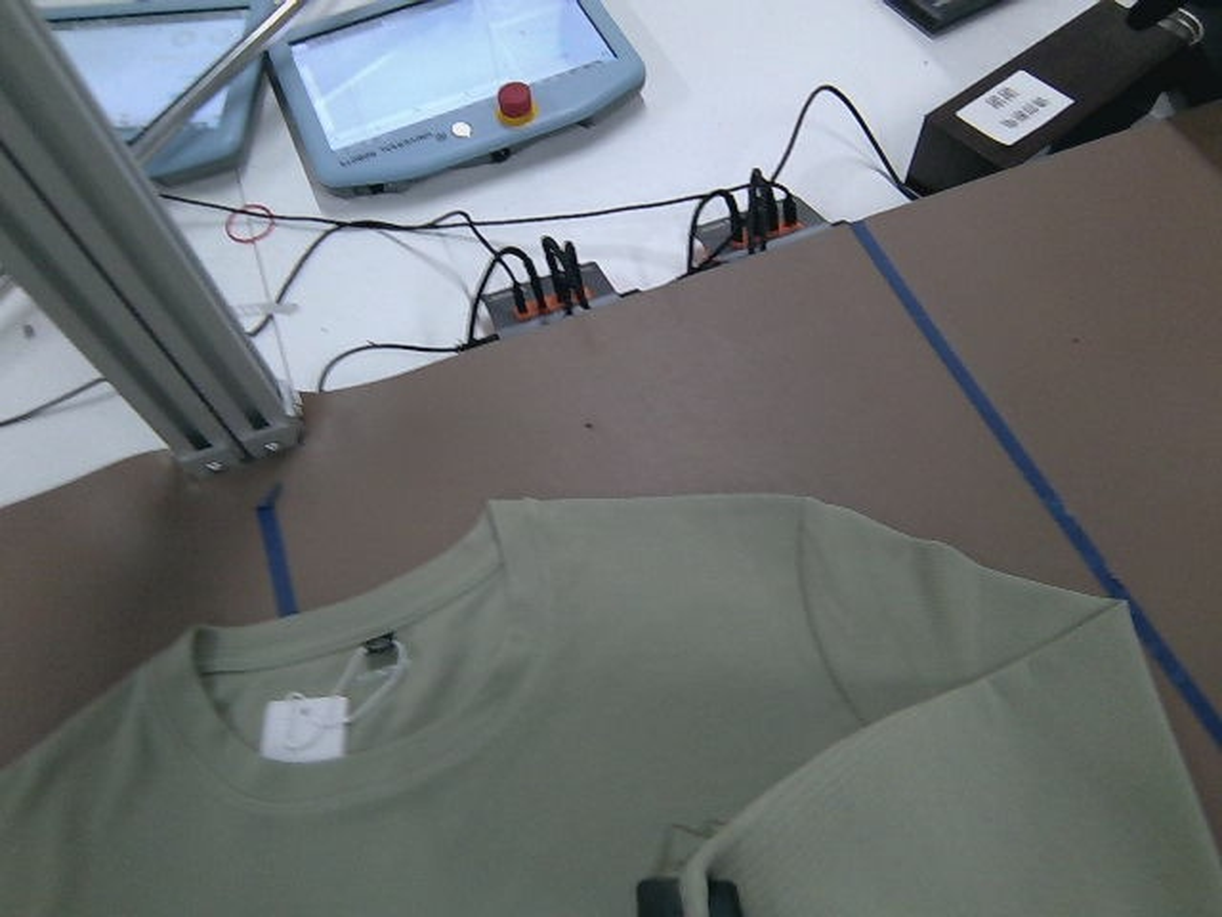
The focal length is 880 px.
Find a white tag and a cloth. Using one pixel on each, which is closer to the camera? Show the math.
White tag: at (1020, 104), depth ≈ 67.6 cm
Cloth: at (799, 692), depth ≈ 42.7 cm
Depths: 42.7 < 67.6
Closer: cloth
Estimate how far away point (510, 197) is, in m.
0.747
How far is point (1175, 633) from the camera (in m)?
0.435
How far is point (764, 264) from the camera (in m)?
0.565
